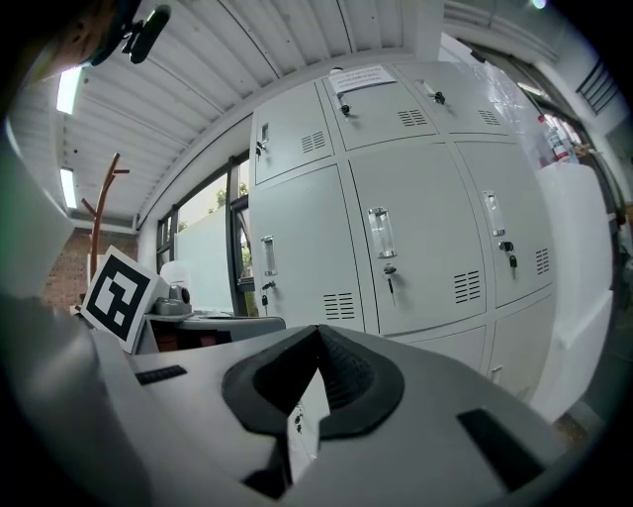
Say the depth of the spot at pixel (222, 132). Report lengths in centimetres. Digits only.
119.3

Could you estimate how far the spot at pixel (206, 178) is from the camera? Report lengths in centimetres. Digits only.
173.4

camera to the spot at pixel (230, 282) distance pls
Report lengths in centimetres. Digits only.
133.1

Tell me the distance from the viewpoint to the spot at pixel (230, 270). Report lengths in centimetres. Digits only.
133.6

